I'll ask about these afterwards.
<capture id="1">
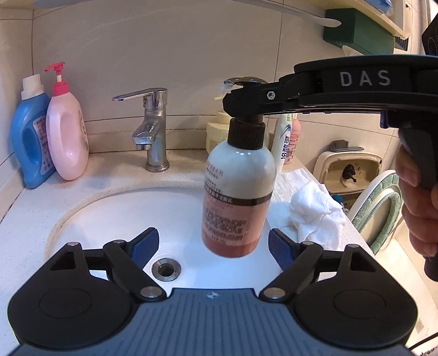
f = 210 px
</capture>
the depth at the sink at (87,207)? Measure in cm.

33.2

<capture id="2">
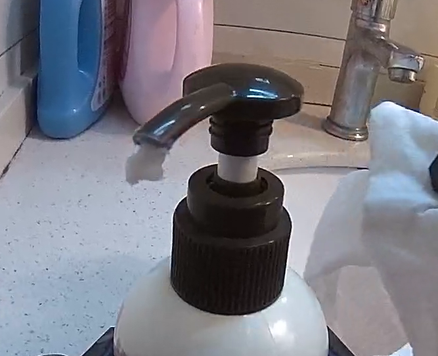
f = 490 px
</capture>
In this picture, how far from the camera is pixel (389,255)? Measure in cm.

16.3

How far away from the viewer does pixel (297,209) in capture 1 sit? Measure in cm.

30.6

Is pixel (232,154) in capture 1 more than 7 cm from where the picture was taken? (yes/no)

yes

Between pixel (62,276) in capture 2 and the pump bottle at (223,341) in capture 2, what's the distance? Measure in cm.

19.9

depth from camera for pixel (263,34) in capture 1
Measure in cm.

39.5

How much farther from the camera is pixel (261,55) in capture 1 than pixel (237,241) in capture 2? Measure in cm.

32.9

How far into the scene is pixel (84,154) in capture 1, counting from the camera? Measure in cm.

37.6

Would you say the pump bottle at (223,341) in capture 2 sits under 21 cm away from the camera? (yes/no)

yes

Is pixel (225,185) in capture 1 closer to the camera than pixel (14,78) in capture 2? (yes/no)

yes

